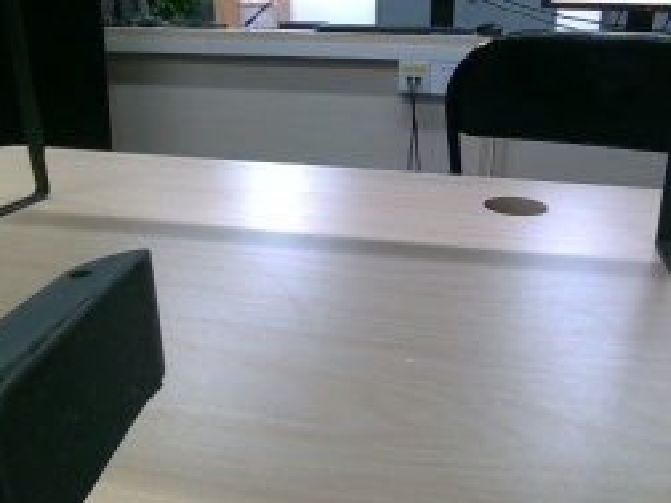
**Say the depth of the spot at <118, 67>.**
Roughly 169.0 cm.

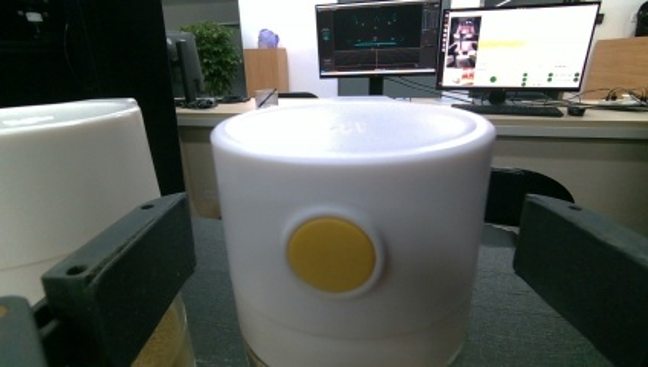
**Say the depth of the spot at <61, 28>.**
Roughly 125.0 cm.

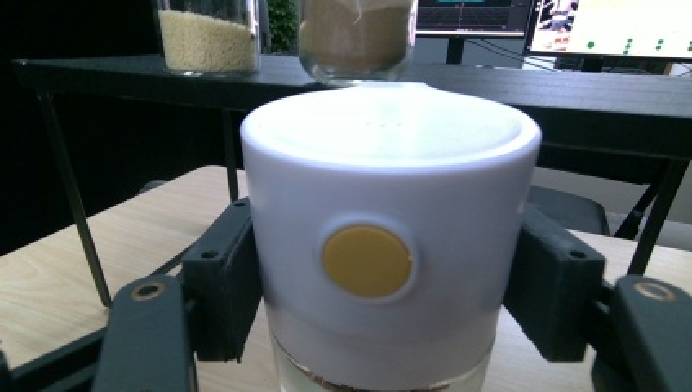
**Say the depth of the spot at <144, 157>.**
Roughly 142.9 cm.

